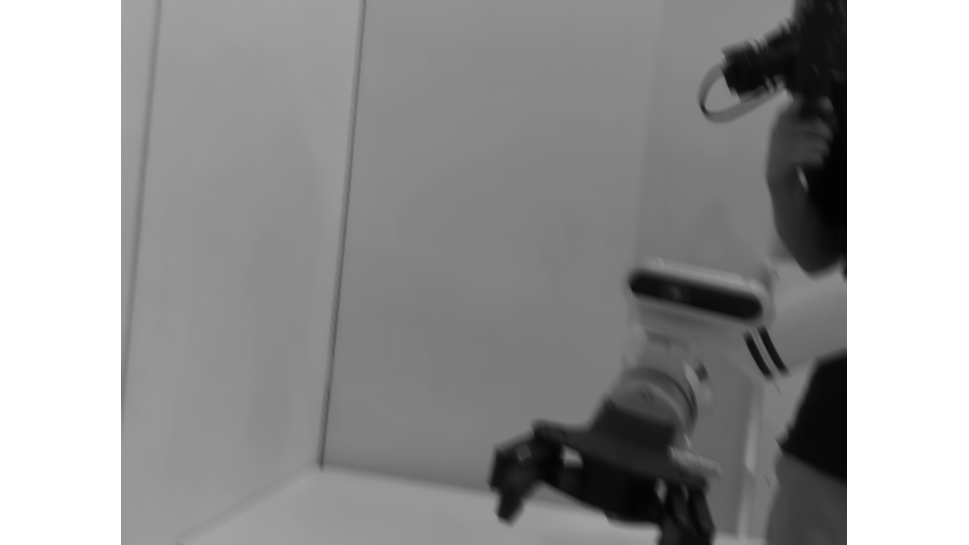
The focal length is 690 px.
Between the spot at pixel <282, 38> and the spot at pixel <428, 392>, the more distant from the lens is the spot at pixel <428, 392>.
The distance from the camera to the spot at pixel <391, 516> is 760 mm.
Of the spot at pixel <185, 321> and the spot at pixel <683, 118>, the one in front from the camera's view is the spot at pixel <185, 321>.
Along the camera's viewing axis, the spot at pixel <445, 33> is 849 mm out.
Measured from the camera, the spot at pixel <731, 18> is 1429 mm away.
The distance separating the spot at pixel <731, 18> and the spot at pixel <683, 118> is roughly 228 mm.
